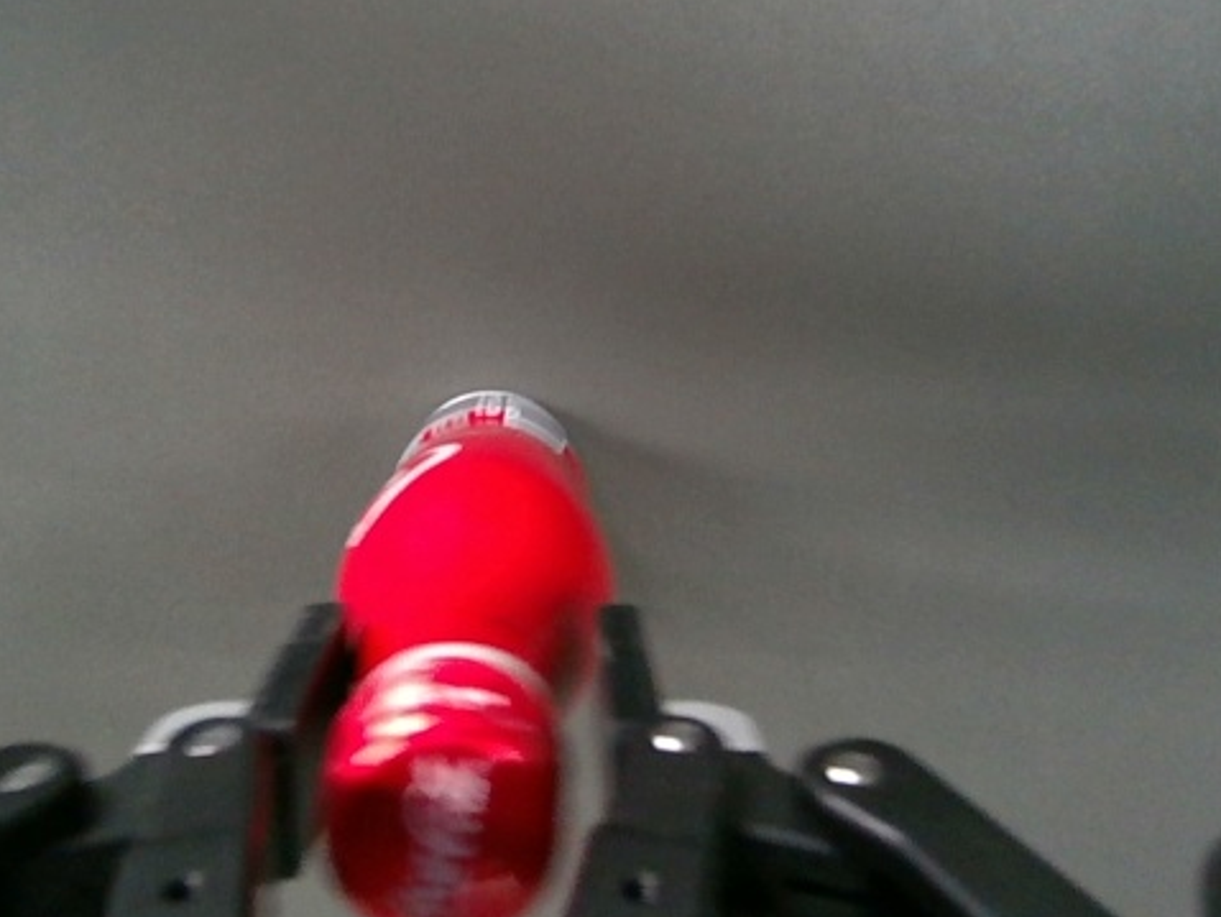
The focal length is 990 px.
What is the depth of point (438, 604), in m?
0.139
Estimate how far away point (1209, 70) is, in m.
0.296
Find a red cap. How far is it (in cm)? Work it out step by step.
Position in the image: (440, 762)
Opposite edges: (325, 786), (558, 786)
Size in pixels = 558 - 325 = 233 px
Real size ≈ 2.7 cm
Depth = focal length · real size / size in pixels = 990 · 2.7 / 233 = 11.5 cm
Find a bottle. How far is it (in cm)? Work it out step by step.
Position in the image: (473, 570)
Opposite edges: (349, 638), (575, 689)
Size in pixels = √((575 - 349)² + (689 - 638)²) = 232 px
Real size ≈ 3.3 cm
Depth = focal length · real size / size in pixels = 990 · 3.3 / 232 = 14.1 cm
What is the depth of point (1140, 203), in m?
0.297
